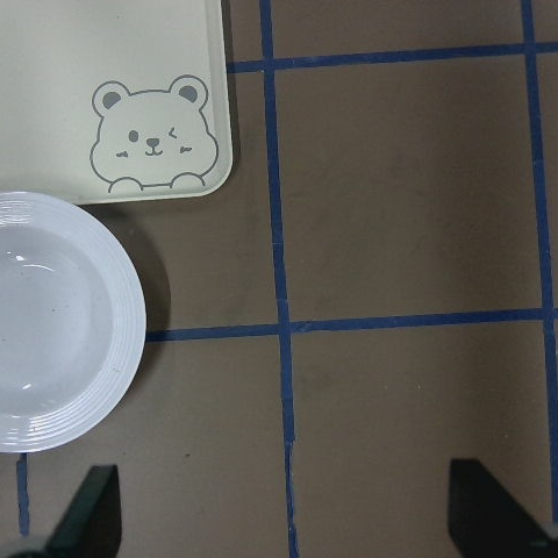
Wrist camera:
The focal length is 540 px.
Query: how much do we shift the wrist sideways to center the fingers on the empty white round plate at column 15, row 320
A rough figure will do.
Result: 216 mm to the left
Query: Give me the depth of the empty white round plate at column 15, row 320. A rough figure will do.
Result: 485 mm
